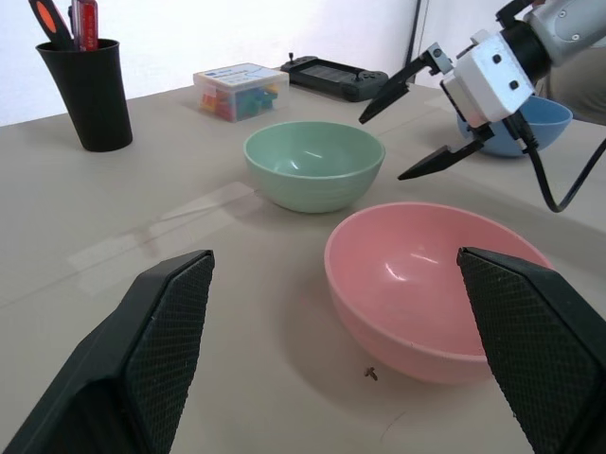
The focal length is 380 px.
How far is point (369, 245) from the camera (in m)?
0.288
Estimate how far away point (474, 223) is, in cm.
26.7
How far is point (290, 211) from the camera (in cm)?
37.8
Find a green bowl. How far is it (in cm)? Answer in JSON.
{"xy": [310, 165], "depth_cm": 43.4}
